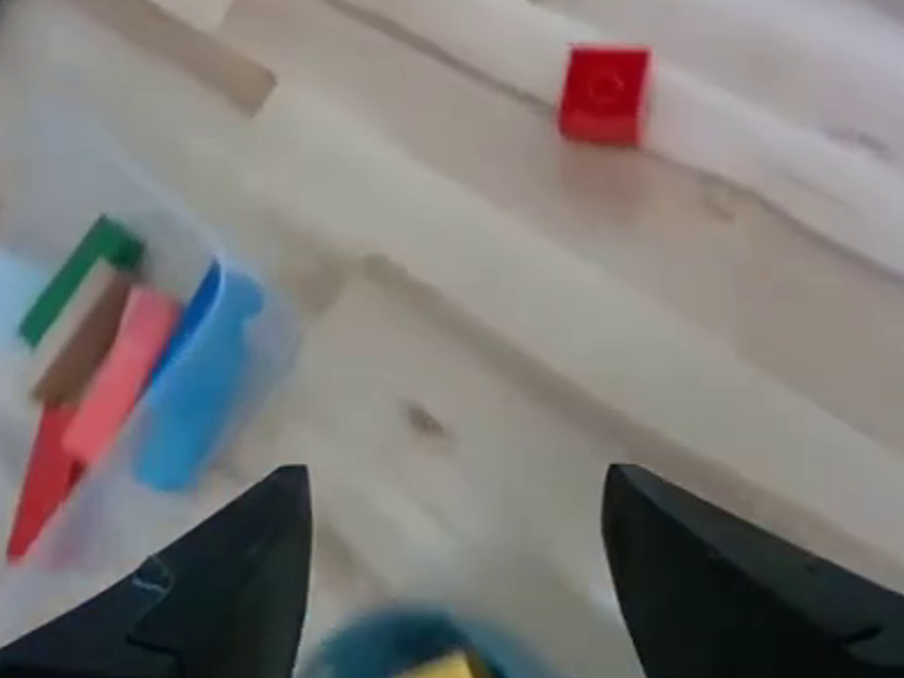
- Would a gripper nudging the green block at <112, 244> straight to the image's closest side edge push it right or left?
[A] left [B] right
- [A]
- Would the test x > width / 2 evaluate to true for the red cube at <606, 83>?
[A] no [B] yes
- [B]
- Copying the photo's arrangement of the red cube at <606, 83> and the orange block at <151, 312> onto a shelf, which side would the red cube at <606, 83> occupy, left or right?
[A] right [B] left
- [A]
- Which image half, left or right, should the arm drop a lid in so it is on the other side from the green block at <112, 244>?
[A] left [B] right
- [B]
